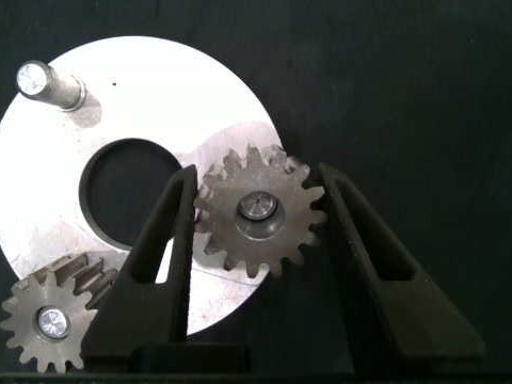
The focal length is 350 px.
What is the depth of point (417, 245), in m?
0.158
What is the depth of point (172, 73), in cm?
15.2
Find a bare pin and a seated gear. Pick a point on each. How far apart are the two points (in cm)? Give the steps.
Bare pin: at (47, 82), depth ≈ 13.2 cm
Seated gear: at (52, 319), depth ≈ 13.7 cm
Offset across the image ≈ 9.3 cm
Depth offset = 13.7 - 13.2 = 0.5 cm
Distance = √(offset across the image² + depth offset²) = √(9.3² + 0.5²) = 9.3 cm
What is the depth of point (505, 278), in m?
0.157
